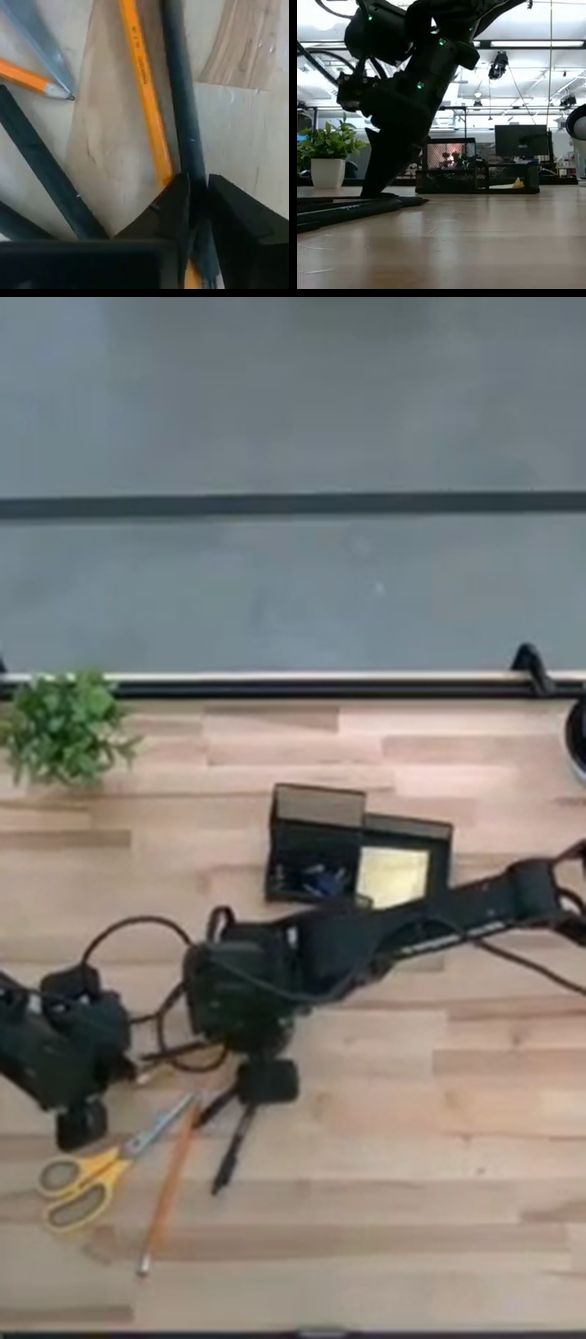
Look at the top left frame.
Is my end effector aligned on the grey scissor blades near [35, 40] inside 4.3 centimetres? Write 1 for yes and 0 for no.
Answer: 0
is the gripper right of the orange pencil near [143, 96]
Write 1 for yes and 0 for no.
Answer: 1
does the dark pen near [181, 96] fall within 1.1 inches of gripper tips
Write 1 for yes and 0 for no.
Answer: 0
